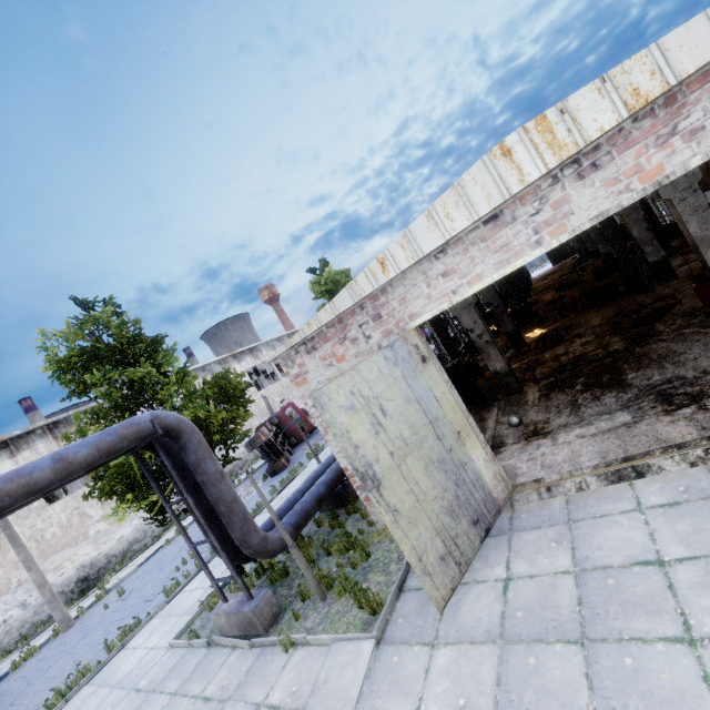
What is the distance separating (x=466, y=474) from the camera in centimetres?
654

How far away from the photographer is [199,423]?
392 inches

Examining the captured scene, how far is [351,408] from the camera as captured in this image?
559 centimetres

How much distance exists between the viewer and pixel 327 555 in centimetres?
898

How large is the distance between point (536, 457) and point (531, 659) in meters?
4.33

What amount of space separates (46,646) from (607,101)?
25.3m

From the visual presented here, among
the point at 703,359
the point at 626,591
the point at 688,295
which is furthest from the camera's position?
the point at 688,295

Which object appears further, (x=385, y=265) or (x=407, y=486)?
(x=385, y=265)

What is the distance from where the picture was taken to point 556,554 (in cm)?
535

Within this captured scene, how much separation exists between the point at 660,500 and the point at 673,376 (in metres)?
3.98

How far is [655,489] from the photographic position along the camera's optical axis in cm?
545

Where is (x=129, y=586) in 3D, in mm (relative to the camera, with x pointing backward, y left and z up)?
(-16797, 10682, -10944)

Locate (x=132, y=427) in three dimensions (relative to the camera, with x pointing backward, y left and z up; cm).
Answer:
(-732, 458, -150)

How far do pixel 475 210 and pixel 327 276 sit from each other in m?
16.6

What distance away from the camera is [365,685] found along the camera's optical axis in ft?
16.7

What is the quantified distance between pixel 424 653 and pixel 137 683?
312 inches

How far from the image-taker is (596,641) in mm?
3988

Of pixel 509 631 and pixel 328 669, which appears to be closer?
pixel 509 631

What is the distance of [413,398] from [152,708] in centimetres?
833

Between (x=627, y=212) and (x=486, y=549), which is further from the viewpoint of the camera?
(x=627, y=212)

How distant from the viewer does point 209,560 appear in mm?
13648

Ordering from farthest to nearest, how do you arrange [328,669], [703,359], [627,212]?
[627,212] > [703,359] > [328,669]

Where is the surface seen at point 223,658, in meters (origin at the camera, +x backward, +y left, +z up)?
(-7.52, 2.78, -6.42)
